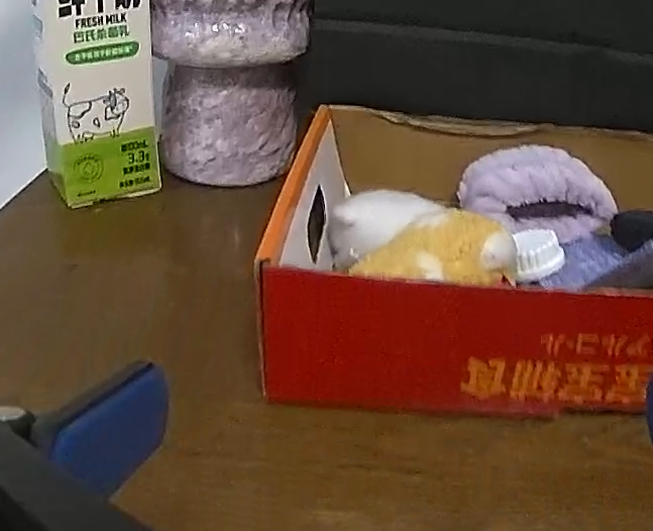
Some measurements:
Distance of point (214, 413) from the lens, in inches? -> 13.0 in
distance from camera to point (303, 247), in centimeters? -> 37.4 cm
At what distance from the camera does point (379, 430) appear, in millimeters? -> 323 mm
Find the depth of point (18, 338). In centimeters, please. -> 37.4 cm
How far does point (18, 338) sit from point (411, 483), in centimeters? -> 21.6 cm
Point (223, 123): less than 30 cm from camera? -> no
